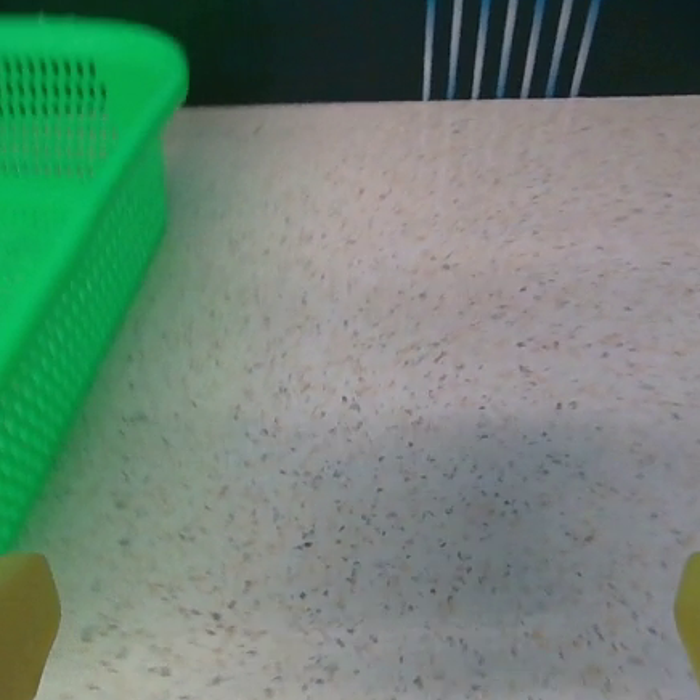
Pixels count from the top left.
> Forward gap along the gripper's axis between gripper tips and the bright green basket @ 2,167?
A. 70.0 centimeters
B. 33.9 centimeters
B
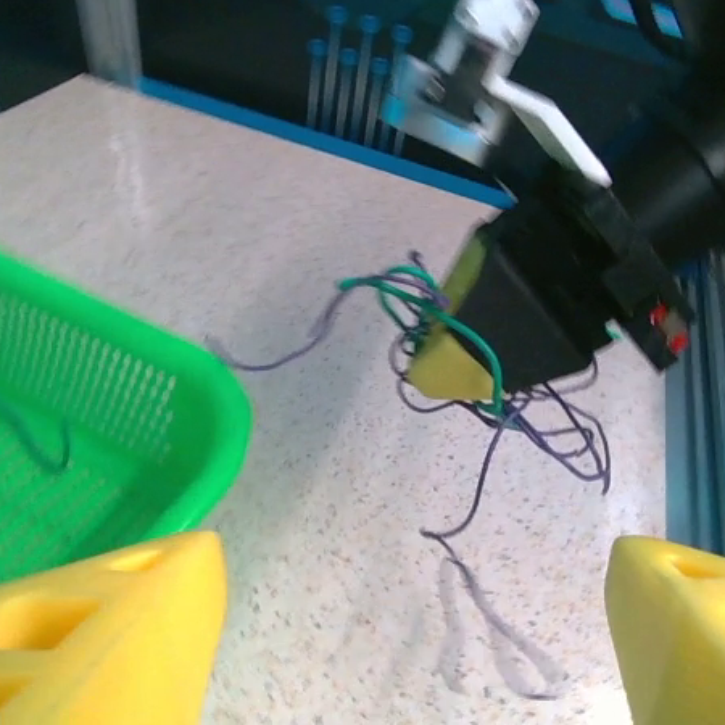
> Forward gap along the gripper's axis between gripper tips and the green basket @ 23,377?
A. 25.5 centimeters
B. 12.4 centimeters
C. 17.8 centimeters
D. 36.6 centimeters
A
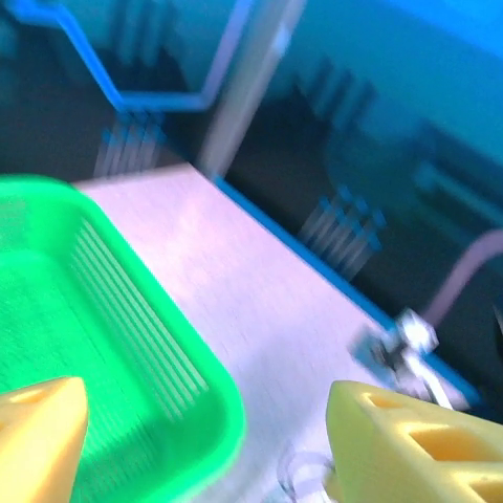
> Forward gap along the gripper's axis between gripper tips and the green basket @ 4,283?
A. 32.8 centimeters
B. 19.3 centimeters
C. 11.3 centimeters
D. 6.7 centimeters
A
